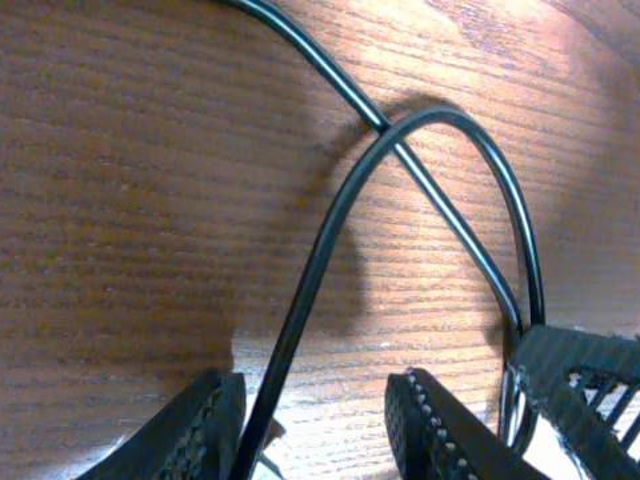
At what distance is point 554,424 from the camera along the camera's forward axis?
115mm

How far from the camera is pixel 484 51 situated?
0.394 feet

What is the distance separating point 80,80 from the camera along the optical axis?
0.261ft

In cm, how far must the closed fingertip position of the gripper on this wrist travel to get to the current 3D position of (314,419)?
2.1

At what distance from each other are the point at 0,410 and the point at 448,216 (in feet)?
0.366

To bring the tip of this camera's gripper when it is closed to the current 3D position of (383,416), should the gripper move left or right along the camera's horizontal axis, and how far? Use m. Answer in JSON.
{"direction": "right", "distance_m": 0.020}

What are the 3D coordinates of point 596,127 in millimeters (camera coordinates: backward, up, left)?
(-146, 38, -93)

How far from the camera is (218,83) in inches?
3.55

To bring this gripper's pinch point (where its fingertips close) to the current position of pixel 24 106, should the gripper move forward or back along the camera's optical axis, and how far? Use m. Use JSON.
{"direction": "back", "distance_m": 0.019}

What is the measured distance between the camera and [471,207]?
12.6cm

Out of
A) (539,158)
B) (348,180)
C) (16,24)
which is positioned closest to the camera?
(16,24)

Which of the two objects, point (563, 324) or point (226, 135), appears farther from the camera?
point (563, 324)

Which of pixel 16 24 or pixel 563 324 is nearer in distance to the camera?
pixel 16 24

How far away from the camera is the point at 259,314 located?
0.332ft

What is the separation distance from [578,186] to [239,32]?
120mm

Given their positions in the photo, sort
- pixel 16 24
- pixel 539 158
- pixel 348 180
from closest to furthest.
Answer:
pixel 16 24, pixel 348 180, pixel 539 158

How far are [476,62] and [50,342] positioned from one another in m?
0.123

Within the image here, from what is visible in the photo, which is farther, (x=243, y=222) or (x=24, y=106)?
(x=243, y=222)

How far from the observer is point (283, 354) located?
103 mm

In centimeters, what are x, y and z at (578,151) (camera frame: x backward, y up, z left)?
(-14.3, 2.9, -8.5)

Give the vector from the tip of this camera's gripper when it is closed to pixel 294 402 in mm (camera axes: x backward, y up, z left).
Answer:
(-13, -7, 5)

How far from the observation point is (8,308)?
79mm

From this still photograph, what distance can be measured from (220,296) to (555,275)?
113 millimetres

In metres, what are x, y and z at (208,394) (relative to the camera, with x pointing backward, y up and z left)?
(-0.082, -0.029, 0.021)

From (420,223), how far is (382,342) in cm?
3.4

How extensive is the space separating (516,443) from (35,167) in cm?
16.2

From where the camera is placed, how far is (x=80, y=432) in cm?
8.8
